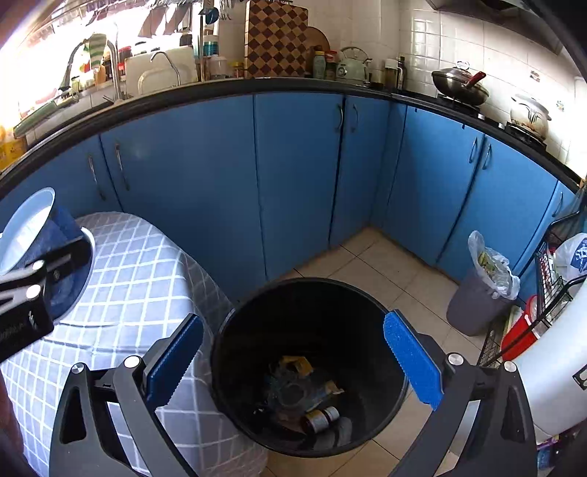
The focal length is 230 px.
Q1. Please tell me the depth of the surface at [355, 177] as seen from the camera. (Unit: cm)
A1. 92.9 cm.

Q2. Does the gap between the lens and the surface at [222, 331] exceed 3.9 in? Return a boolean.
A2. True

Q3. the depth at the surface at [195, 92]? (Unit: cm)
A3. 37.1 cm.

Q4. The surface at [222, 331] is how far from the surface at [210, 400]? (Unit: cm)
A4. 10.3 cm.

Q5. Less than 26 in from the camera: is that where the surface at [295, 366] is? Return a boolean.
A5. True

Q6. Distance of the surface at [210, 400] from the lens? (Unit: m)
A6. 0.131 m.

